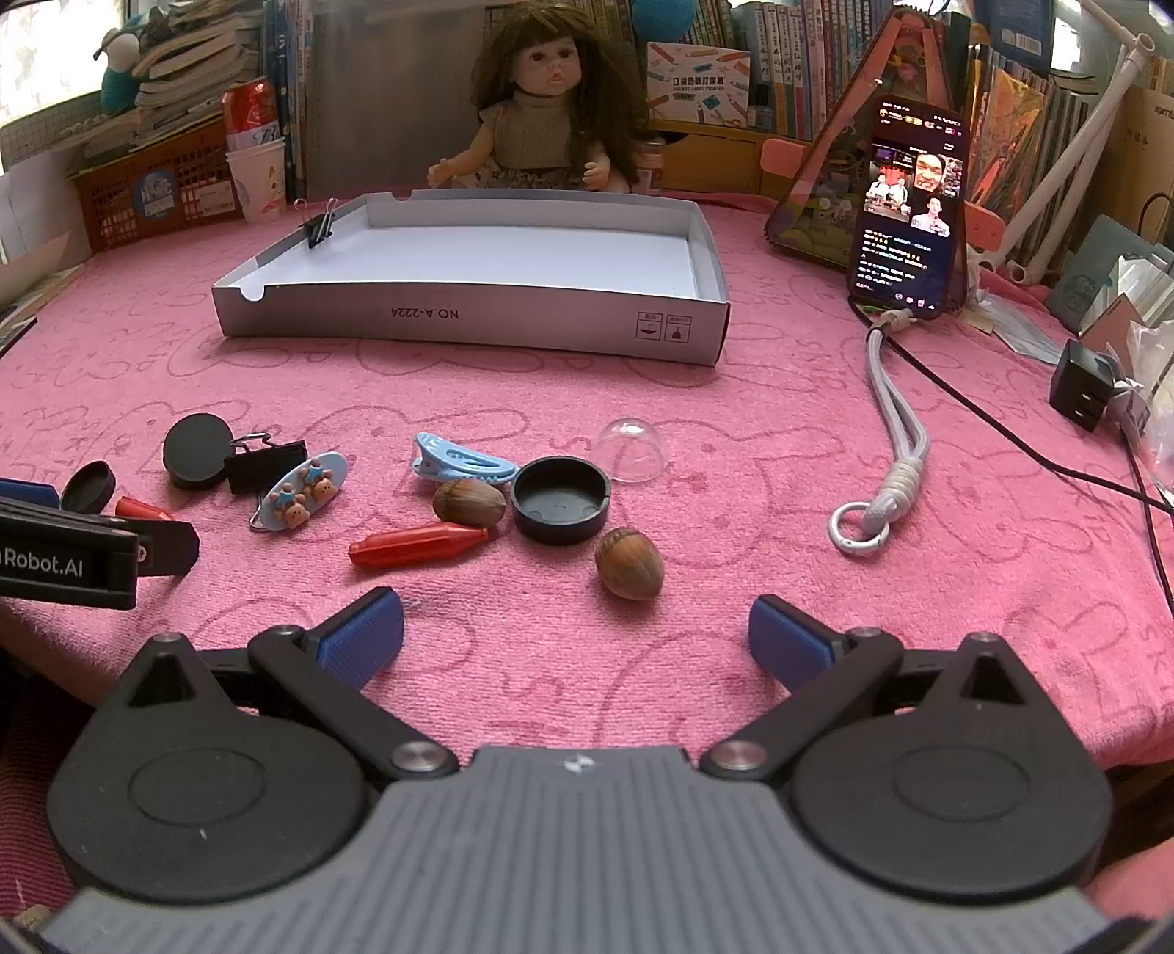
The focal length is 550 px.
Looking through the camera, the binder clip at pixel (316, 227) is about 37 cm away.
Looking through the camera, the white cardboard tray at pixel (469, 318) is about 27 cm away.
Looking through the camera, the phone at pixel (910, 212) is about 32 cm away.
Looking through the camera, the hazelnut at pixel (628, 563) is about 16 cm away.
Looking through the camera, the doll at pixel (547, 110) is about 46 cm away.
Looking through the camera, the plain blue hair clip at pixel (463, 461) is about 19 cm away.
